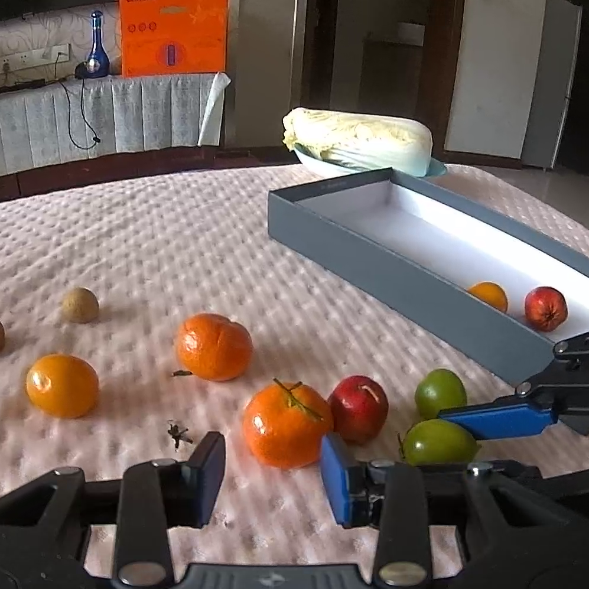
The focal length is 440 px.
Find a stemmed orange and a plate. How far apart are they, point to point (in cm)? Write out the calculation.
Stemmed orange: pixel (284, 424), depth ≈ 18.2 cm
Plate: pixel (316, 165), depth ≈ 49.2 cm
Difference in the image plane ≈ 24.5 cm
Depth difference = 49.2 − 18.2 = 31.0 cm
Distance = √(difference in the image plane² + depth difference²) = √(24.5² + 31.0²) = 39.5 cm
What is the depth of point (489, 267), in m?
0.365
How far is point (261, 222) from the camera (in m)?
0.410
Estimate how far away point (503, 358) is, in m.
0.243
